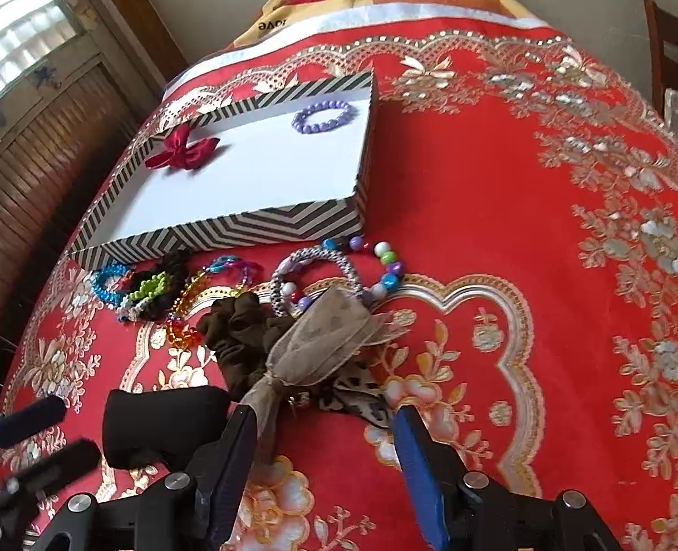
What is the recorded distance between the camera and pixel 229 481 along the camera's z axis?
7.3 cm

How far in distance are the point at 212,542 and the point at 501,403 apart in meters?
0.145

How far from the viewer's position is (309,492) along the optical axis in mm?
145

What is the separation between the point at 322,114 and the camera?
0.362 meters

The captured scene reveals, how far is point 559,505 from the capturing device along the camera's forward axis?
2.22 inches

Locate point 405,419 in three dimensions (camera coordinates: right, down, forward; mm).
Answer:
(22, 46, 103)

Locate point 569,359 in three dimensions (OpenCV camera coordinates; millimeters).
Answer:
(124, 40, 150)

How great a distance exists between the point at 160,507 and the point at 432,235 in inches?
8.25

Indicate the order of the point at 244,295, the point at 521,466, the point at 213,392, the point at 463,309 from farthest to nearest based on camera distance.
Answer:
the point at 244,295, the point at 463,309, the point at 213,392, the point at 521,466

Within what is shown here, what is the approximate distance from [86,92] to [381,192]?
739 millimetres

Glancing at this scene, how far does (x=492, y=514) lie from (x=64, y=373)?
0.363 meters

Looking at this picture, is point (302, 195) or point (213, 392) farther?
point (302, 195)

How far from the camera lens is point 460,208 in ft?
0.753

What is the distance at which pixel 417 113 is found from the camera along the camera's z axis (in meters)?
0.322

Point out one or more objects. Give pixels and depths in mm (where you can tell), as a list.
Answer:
- brown scrunchie (236,337): 191 mm
- purple bead bracelet (324,118)
- red floral tablecloth (512,267): 192 mm
- striped box (228,231): 241 mm
- beige ribbon hair tie (317,348)
- black cushion (164,426): 149 mm

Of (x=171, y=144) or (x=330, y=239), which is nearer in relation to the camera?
(x=330, y=239)

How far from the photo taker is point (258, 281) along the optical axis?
0.780 ft

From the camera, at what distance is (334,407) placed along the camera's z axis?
6.54 inches
